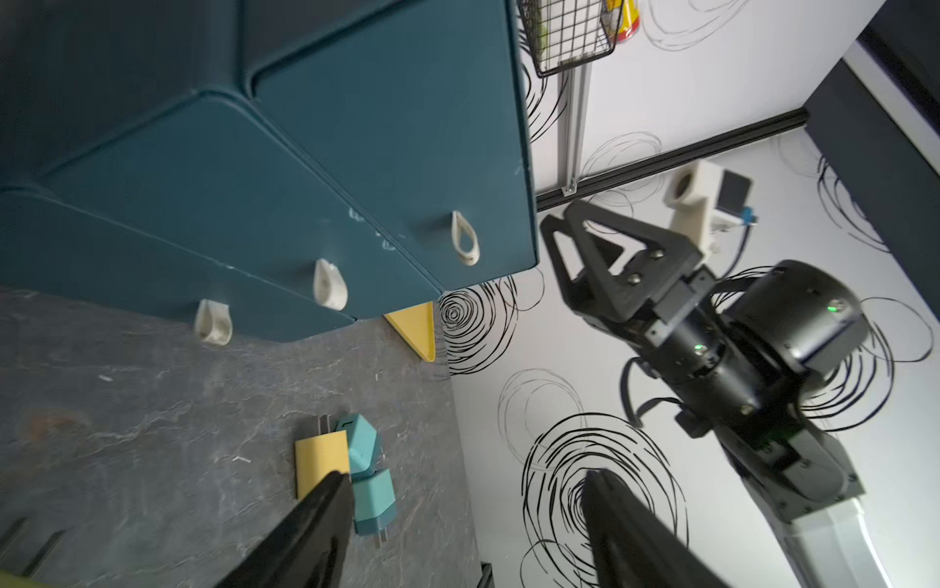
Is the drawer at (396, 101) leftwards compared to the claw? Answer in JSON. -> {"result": true}
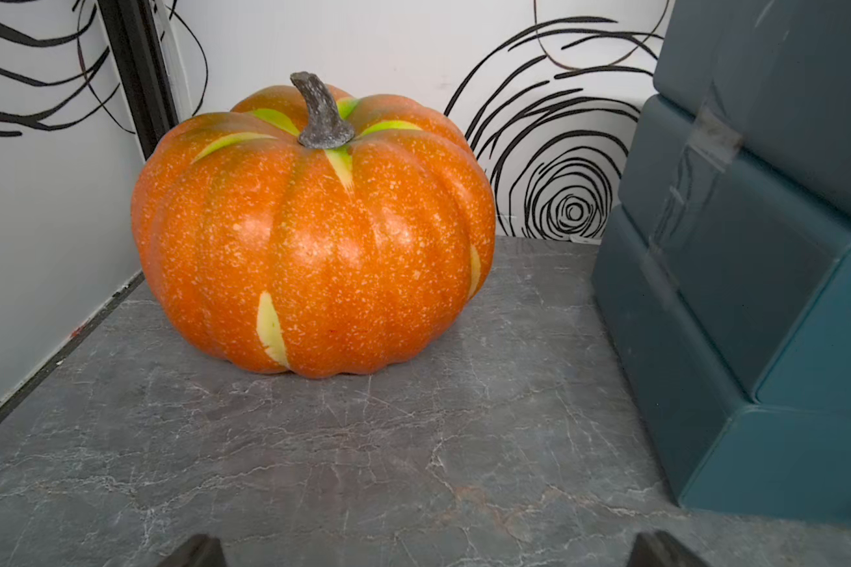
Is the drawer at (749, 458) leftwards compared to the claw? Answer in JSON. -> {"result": false}
